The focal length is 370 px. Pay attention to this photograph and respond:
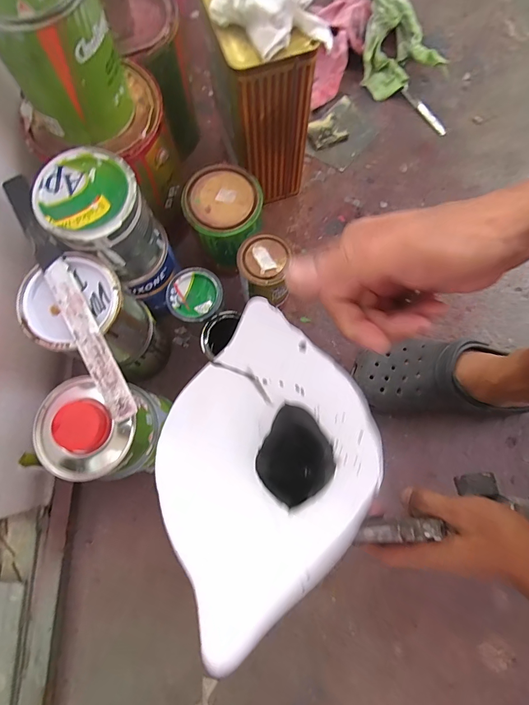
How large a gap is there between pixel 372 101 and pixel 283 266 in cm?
44.8

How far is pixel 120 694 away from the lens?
0.487 meters

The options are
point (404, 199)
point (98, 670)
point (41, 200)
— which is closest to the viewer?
point (41, 200)

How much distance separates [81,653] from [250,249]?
578 mm

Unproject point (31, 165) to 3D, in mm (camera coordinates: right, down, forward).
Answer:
(-276, -222, 440)

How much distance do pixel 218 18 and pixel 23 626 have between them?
76.9 cm

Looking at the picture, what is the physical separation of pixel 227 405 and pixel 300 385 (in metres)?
0.054

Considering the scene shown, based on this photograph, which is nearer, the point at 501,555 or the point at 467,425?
the point at 501,555

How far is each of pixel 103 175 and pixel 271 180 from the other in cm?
28.2

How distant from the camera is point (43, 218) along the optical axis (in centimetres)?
36.6

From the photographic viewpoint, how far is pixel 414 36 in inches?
26.77

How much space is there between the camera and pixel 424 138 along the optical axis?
667 mm

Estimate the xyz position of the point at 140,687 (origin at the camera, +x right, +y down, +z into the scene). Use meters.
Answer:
(-0.164, 0.443, 0.489)

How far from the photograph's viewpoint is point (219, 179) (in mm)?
498

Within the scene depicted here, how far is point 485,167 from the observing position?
2.140 feet

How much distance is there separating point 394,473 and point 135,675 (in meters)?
0.445

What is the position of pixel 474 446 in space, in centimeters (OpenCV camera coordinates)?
(31.1, 13.9, 55.0)

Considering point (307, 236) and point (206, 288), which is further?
point (307, 236)

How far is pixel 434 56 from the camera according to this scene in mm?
617

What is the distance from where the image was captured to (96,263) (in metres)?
0.381

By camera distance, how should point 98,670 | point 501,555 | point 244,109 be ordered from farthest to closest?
point 98,670 → point 244,109 → point 501,555

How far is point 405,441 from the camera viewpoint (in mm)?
555

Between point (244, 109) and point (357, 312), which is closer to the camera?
point (357, 312)
